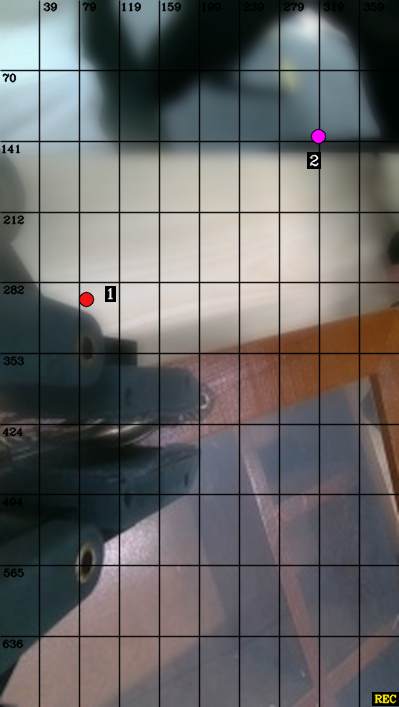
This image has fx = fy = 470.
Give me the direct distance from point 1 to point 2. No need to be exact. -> roughly 142 cm
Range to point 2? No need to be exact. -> roughly 143 cm
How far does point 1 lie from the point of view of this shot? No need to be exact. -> roughly 21 cm
